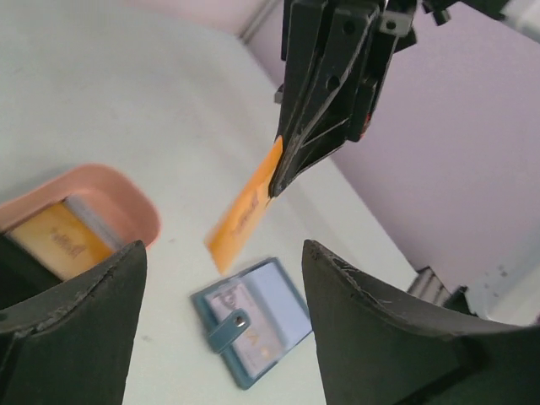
The gripper lines up with the pink tray @ column 94, row 181 by moving to the left.
Horizontally in the image, the yellow-orange card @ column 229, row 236 is, relative to the pink tray @ column 94, row 181, to the right.
the yellow-orange card is the destination; in depth from the camera, the pink tray @ column 94, row 181 goes closer
